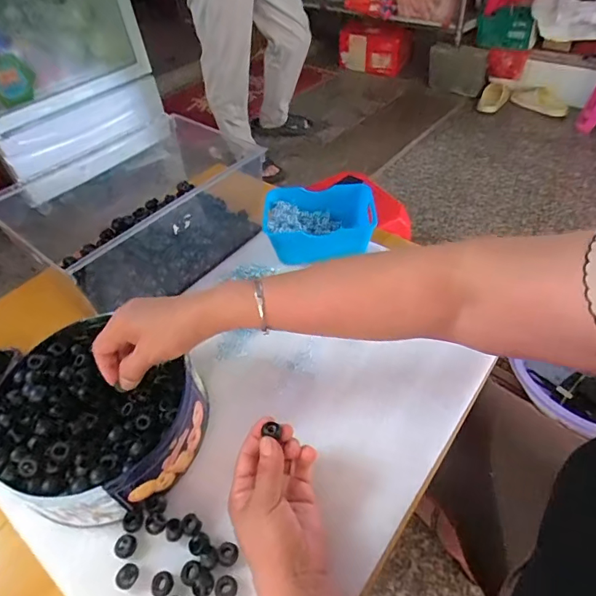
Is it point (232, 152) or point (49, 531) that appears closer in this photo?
point (49, 531)

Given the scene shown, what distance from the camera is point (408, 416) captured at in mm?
477

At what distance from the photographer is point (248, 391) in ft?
1.647

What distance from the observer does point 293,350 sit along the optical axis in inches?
20.83

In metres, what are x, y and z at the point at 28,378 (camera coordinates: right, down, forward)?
(-0.259, 0.077, 0.444)

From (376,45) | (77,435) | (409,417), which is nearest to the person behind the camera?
(77,435)

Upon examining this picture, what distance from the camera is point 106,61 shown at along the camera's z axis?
1561 mm

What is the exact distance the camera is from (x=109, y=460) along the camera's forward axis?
40.1 centimetres

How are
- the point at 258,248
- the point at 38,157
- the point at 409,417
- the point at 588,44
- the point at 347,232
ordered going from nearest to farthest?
the point at 409,417
the point at 347,232
the point at 258,248
the point at 38,157
the point at 588,44

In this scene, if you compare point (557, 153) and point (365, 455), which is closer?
point (365, 455)

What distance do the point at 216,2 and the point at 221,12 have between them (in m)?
0.035

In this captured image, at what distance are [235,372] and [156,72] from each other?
1531mm

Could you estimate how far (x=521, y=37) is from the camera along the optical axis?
5.999 feet

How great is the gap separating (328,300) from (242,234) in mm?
332

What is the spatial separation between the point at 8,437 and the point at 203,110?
1.626 meters

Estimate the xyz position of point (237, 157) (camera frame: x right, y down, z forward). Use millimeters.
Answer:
(-236, -555, 1732)

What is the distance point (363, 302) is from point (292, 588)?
0.221m

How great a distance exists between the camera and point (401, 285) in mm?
364

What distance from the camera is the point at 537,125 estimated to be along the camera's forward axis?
179.7 centimetres

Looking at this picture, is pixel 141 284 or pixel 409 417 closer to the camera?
pixel 409 417

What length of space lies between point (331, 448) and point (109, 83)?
1.498 meters

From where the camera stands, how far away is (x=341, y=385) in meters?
0.508

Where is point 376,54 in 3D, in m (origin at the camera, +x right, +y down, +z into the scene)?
(0.386, -1.203, 2.124)
